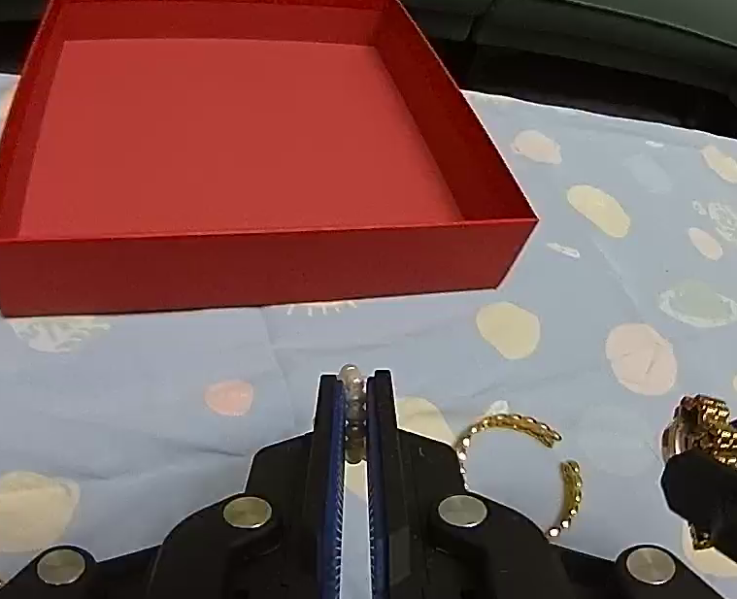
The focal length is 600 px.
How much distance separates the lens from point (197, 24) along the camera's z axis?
378 mm

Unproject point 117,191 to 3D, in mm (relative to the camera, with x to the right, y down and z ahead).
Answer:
(-128, -53, 286)

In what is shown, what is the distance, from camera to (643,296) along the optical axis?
12.91 inches

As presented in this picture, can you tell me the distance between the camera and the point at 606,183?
0.391 meters

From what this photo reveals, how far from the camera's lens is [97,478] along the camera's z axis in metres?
0.200

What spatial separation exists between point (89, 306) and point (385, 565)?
0.200 metres

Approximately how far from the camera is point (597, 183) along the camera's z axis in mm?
387

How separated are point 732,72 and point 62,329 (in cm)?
135.9

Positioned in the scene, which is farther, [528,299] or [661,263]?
[661,263]

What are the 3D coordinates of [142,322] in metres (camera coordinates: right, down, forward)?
(-0.096, 0.011, 0.245)

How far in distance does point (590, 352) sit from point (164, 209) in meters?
0.227

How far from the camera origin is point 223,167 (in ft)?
1.036

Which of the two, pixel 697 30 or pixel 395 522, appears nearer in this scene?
pixel 395 522

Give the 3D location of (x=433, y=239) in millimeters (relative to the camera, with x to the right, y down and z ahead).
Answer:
(28, -25, 255)

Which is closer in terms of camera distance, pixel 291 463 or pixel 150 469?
pixel 291 463

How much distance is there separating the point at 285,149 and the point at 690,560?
30.3 centimetres

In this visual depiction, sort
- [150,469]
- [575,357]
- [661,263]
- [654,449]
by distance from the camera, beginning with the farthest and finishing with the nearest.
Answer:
[661,263], [575,357], [654,449], [150,469]

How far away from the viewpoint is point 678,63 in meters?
1.062

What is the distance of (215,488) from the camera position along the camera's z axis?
211 millimetres

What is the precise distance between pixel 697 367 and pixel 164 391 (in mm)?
276

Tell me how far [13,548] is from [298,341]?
0.146 meters

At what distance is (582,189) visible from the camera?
37.7 centimetres

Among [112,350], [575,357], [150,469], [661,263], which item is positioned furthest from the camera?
[661,263]
